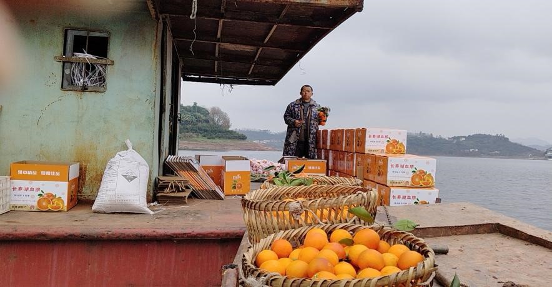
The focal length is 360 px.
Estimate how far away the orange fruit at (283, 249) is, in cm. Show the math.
Endpoints: (270, 248), (293, 248)
Actual span: about 9.3 cm
Span in the image = 293 - 270 = 23 px
Depth = focal length * actual span / span in the image = 360 * 9.3 / 23 = 145.6 cm
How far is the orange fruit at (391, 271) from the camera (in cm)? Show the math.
Endpoints: (380, 273), (400, 269)
Actual span: about 7.0 cm
Span in the image = sqrt((400 - 380)^2 + (273 - 269)^2) = 20 px
Depth = focal length * actual span / span in the image = 360 * 7.0 / 20 = 126.0 cm
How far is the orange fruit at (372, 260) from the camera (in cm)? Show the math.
Endpoints: (356, 260), (383, 260)
Actual span: about 10.1 cm
Span in the image = 383 - 356 = 27 px
Depth = focal length * actual span / span in the image = 360 * 10.1 / 27 = 134.7 cm
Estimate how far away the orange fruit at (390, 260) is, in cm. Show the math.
Endpoints: (382, 258), (398, 258)
Actual span: about 5.9 cm
Span in the image = 398 - 382 = 16 px
Depth = focal length * actual span / span in the image = 360 * 5.9 / 16 = 132.8 cm
